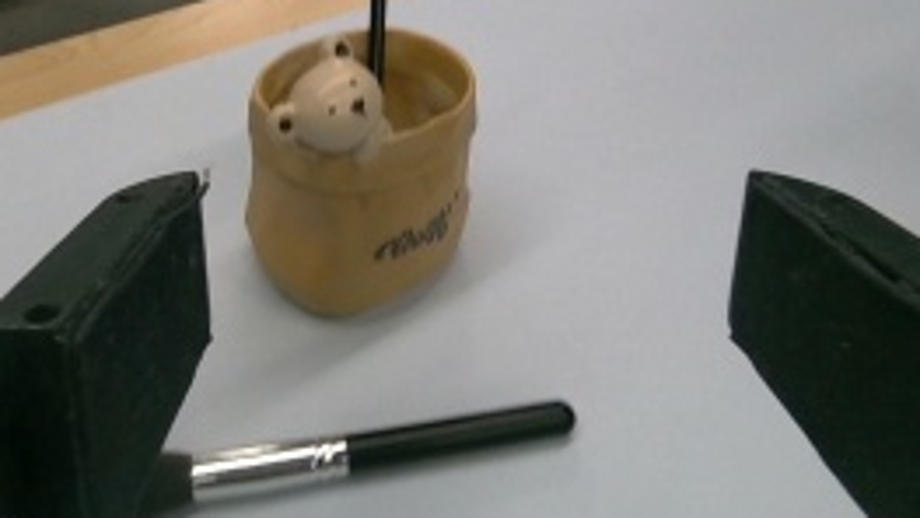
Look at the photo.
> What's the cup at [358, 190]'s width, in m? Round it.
Around 0.07 m, I'd say.
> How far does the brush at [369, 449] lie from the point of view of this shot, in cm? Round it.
It's about 23 cm away.
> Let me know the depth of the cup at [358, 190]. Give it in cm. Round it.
Around 24 cm.
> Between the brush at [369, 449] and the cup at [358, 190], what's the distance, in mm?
Roughly 79 mm in a straight line.
